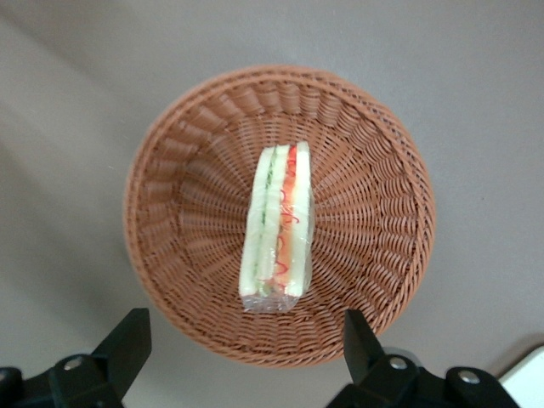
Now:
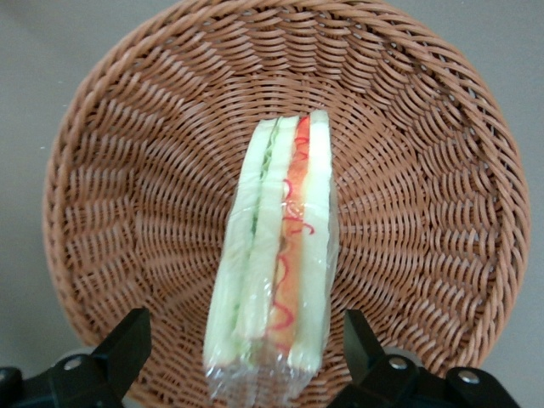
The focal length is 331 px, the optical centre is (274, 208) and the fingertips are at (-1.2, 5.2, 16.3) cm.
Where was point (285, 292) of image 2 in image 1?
[282, 255]
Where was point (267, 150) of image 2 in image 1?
[269, 170]
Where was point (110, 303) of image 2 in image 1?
[167, 272]
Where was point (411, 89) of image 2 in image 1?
[361, 128]
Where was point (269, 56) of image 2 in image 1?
[269, 105]
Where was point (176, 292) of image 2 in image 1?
[209, 265]
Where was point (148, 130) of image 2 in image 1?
[187, 155]
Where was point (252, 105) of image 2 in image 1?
[258, 136]
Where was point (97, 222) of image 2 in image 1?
[155, 218]
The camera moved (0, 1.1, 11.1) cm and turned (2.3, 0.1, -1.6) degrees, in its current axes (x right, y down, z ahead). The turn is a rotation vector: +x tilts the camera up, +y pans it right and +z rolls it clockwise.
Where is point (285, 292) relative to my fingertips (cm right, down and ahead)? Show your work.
In image 1: (282, 255)
Lens distortion: small
With the camera's turn undone = (282, 255) rotated by (-2.3, -0.1, 1.6) degrees = (280, 269)
Disparity in y = 269 - 292 = -23 px
Pixels from centre = 269 - 208 = 61 px
Depth = (focal length * move down - pixels from centre * move ahead) / disparity = (331 * 1.1 - 61 * 11.1) / (-23) = (364.1 - 677.1) / (-23) = -313 / (-23) = 13.6 cm
Right of the camera = (x - centre x) * depth / focal length = (285 - 274) * 13.6 / 331 = 0.5 cm
Down from the camera = (y - centre y) * depth / focal length = (292 - 208) * 13.6 / 331 = 3.5 cm
From the fingertips = (right, down, depth) - fingertips = (0.5, 3.5, 13.6) - (-1.2, 5.2, 16.3) = (1.7, -1.7, -2.7) cm
Between the fingers? no
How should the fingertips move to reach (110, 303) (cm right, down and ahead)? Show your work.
In image 1: (167, 272)
Lens distortion: small
With the camera's turn undone = (167, 272) rotated by (-2.3, -0.1, 1.6) degrees = (164, 283)
Disparity in x = 164 - 110 = 54 px
Pixels from centre = 164 - 274 = -110 px
Depth = (focal length * move right - pixels from centre * move ahead) / disparity = (331 * 0 - (-110) * 11.1) / 54 = (0 - (-1221)) / 54 = 1221 / 54 = 22.6 cm
Right of the camera = (x - centre x) * depth / focal length = (110 - 274) * 22.6 / 331 = -11.2 cm
Down from the camera = (y - centre y) * depth / focal length = (303 - 208) * 22.6 / 331 = 6.5 cm
From the fingertips = (right, down, depth) - fingertips = (-11.2, 6.5, 22.6) - (-1.2, 5.2, 16.3) = (-10.0, 1.3, 6.3) cm
Between the fingers? no
